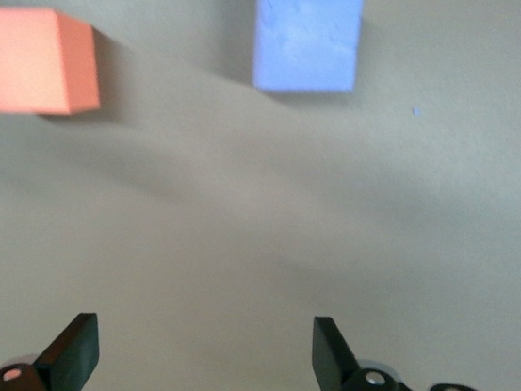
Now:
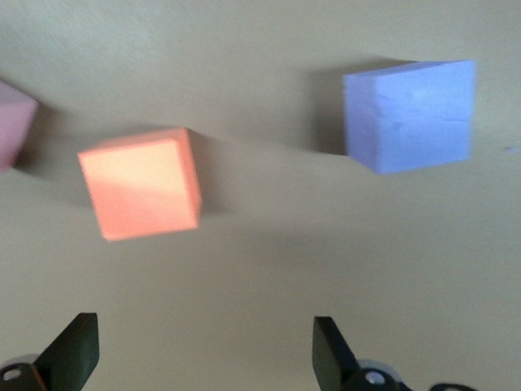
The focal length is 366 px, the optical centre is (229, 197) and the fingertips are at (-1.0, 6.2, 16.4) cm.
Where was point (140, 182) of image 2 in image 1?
[13, 50]
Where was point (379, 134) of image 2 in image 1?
[264, 46]
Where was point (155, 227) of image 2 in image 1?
[26, 103]
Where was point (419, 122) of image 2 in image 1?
[305, 39]
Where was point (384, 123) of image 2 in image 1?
[270, 35]
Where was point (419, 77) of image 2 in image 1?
out of view
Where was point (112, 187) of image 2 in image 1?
out of view
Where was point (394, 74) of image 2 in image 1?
out of view
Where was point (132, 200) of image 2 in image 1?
[2, 66]
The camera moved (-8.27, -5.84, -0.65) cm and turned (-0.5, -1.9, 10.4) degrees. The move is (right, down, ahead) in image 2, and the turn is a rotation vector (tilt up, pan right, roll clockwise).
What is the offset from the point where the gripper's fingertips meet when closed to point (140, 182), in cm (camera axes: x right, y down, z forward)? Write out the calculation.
Same point in image 1: (13, 50)
Lens distortion: small
With the camera's turn undone = (13, 50) rotated by (0.5, 1.9, -10.4) degrees = (6, 89)
Parallax in x = 6 − 140 = -134 px
Pixels from centre = 6 − 229 = -223 px
Depth = (focal length × move right − pixels from centre × move ahead) / parallax = (366 × (-8.27) − (-223) × (-0.65)) / (-134) = (-3026.82 − 144.95) / (-134) = -3171.77 / (-134) = 23.7 cm
Right of the camera = (x − centre x) × depth / focal length = (140 − 229) × 23.7 / 366 = -5.8 cm
Down from the camera = (y − centre y) × depth / focal length = (182 − 197) × 23.7 / 366 = -1.0 cm
Offset = (right, down, depth) − fingertips = (-5.8, -1.0, 23.7) − (-1.0, 6.2, 16.4) = (-4.8, -7.2, 7.3) cm
Would closing now pinch that exact spot? no
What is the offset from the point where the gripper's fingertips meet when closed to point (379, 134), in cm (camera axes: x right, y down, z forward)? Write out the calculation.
Same point in image 1: (264, 46)
Lens distortion: small
With the camera's turn undone = (264, 46) rotated by (0.5, 1.9, -10.4) degrees = (248, 37)
Parallax in x = 248 − 379 = -131 px
Pixels from centre = 248 − 229 = 19 px
Depth = (focal length × move right − pixels from centre × move ahead) / parallax = (366 × (-8.27) − 19 × (-0.65)) / (-131) = (-3026.82 − (-12.35)) / (-131) = -3014.47 / (-131) = 23.0 cm
Right of the camera = (x − centre x) × depth / focal length = (379 − 229) × 23.0 / 366 = 9.4 cm
Down from the camera = (y − centre y) × depth / focal length = (134 − 197) × 23.0 / 366 = -4.0 cm
Offset = (right, down, depth) − fingertips = (9.4, -4.0, 23.0) − (-1.0, 6.2, 16.4) = (10.4, -10.2, 6.6) cm
Would closing now pinch that exact spot? no
